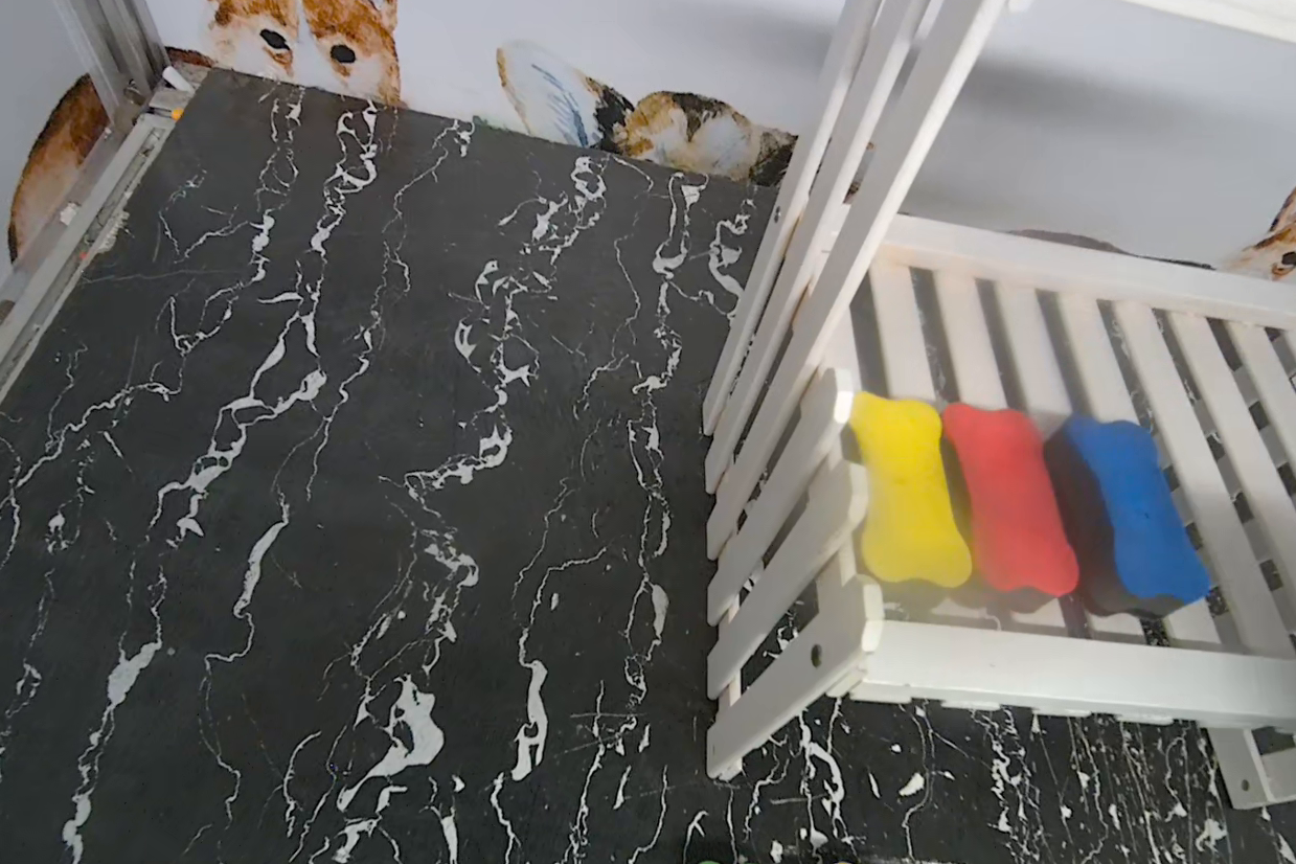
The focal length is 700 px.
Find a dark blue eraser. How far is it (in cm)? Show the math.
Location: (1124, 527)
Opposite edges: (1075, 417), (1155, 618)
Size in the image = sqrt((1155 - 1075)^2 + (618 - 417)^2) = 216 px
Actual size: about 7.5 cm
Distance = focal length * actual size / size in the image = 700 * 7.5 / 216 = 24.3 cm
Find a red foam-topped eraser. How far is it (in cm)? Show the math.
Location: (1027, 558)
Opposite edges: (991, 410), (1032, 590)
Size in the image = sqrt((1032 - 991)^2 + (590 - 410)^2) = 185 px
Actual size: about 6.6 cm
Distance = focal length * actual size / size in the image = 700 * 6.6 / 185 = 25.0 cm
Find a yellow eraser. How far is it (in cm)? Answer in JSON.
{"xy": [908, 540], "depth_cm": 22.5}
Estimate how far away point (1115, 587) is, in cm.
23.1
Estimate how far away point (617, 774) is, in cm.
32.5
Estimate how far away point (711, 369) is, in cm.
44.7
